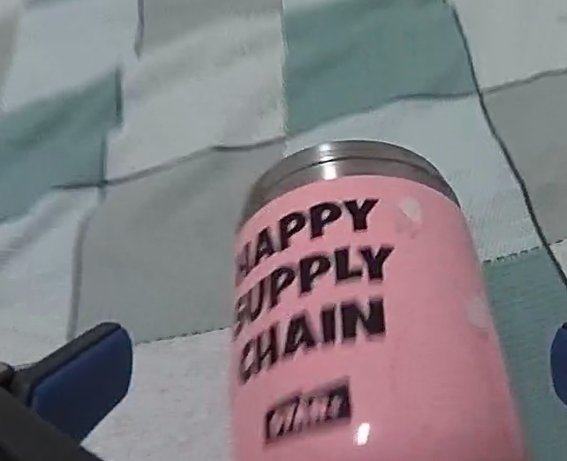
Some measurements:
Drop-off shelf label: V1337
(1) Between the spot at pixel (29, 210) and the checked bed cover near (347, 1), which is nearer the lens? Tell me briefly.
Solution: It's the spot at pixel (29, 210).
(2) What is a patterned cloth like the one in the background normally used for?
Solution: It is normally used to cover a bed or another surface.
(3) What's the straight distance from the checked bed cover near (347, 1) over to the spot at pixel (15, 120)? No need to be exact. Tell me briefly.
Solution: Around 22 centimeters.
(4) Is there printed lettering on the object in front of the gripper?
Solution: Yes, it has dark lettering printed on it.
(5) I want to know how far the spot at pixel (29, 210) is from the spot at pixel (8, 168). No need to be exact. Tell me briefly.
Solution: ~4 centimeters
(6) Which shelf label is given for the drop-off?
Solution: Shelf label V1337.
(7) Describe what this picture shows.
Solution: A pink cylindrical container with a metal rim and the words "HAPPY SUPPLY CHAIN" sits on a patterned cloth of white, grey and green patches, with blue-tipped gripper fingers at the edges.
